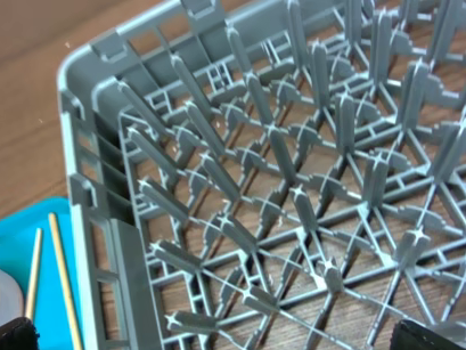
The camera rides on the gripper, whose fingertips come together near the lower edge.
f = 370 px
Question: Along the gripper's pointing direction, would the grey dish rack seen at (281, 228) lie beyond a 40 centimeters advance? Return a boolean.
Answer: False

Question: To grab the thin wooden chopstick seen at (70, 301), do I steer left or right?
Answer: left

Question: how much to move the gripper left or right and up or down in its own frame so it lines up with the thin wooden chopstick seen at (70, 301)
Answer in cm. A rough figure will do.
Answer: left by 14, then down by 17

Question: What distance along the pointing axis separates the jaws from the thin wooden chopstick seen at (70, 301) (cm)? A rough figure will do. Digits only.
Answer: 22

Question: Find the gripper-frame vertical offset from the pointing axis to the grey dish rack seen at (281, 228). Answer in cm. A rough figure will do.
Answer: down by 8

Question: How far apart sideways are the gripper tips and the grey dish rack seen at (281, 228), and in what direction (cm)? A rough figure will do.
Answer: right by 6

